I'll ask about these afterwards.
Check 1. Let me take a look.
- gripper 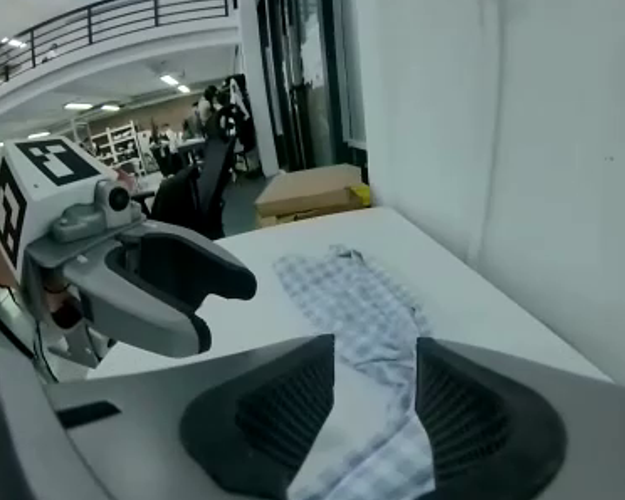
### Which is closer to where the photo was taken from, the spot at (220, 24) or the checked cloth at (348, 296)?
the checked cloth at (348, 296)

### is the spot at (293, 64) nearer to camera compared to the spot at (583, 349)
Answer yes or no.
no

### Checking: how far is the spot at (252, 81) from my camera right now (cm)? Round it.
325 centimeters

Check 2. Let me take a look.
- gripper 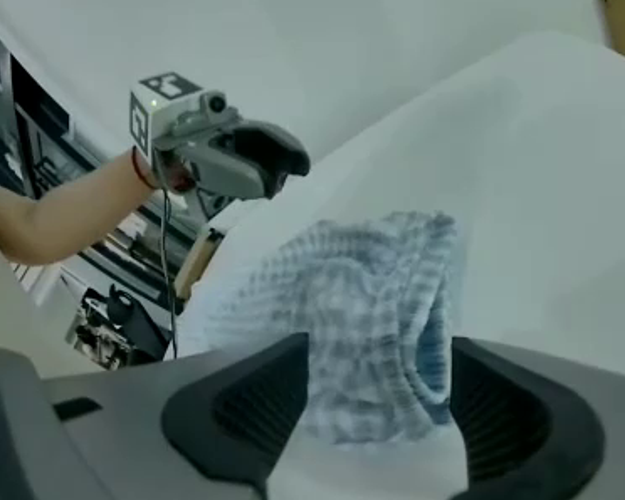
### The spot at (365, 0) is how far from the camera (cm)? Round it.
36 centimeters

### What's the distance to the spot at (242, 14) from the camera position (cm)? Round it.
44 centimeters

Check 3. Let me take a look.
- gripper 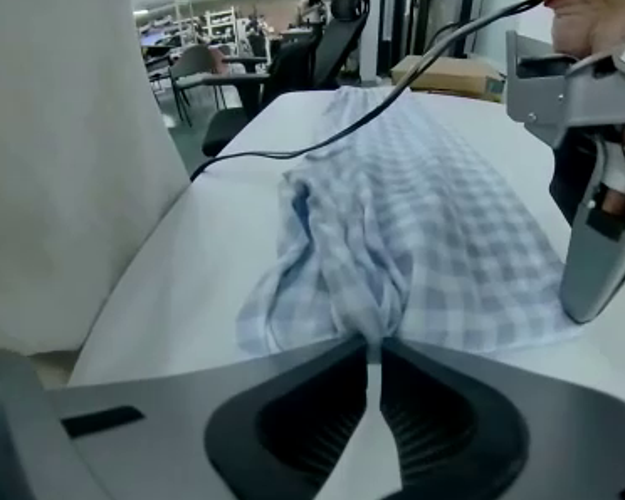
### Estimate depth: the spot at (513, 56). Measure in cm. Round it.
9 centimeters

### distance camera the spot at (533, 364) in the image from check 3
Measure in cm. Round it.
11 centimeters

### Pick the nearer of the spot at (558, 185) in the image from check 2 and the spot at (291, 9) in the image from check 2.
the spot at (558, 185) in the image from check 2

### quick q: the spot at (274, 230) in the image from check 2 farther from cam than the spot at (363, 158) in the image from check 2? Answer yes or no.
yes

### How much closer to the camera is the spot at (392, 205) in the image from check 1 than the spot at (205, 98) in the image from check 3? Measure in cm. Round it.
241 centimeters

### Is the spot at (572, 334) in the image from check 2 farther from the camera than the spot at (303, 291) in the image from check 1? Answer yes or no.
no

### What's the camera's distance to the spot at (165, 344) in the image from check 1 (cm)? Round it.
13 centimeters

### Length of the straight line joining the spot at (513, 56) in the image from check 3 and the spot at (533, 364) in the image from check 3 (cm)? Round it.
19 centimeters

